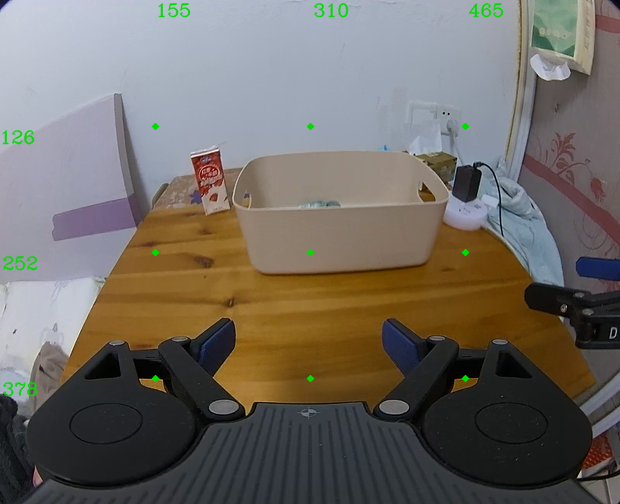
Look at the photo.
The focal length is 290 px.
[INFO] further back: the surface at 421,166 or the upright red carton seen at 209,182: the upright red carton seen at 209,182
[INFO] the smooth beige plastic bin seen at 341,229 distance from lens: 13.7 inches
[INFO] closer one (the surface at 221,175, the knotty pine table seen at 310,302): the knotty pine table seen at 310,302
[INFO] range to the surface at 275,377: 11.4 inches
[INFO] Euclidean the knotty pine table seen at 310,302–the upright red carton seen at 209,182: 12.6 inches
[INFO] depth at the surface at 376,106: 26.8 inches
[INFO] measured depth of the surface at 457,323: 13.0 inches
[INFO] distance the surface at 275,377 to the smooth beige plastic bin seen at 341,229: 7.4 inches
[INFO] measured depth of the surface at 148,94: 23.1 inches
